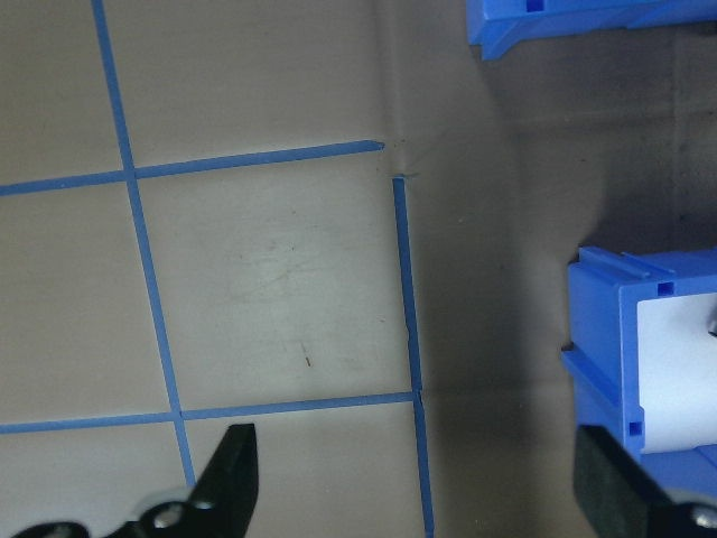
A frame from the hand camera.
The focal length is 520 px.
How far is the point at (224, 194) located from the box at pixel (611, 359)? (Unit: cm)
approximately 34.8 centimeters
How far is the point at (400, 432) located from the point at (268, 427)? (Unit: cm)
approximately 13.2 centimeters
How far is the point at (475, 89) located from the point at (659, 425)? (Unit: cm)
approximately 34.2 centimeters
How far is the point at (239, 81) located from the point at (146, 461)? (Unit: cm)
approximately 38.8 centimeters
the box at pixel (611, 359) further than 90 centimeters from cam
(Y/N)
N
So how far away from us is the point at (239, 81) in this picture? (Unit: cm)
approximately 44.9 centimeters
